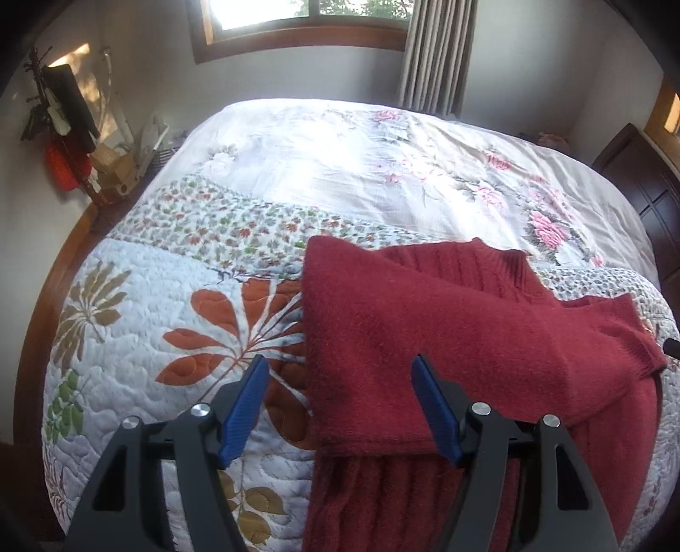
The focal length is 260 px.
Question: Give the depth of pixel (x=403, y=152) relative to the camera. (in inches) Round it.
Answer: The camera is 27 inches from pixel (x=403, y=152).

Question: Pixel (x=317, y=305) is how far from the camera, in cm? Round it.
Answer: Its depth is about 18 centimetres.

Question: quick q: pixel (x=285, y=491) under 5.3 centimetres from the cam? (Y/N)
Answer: N

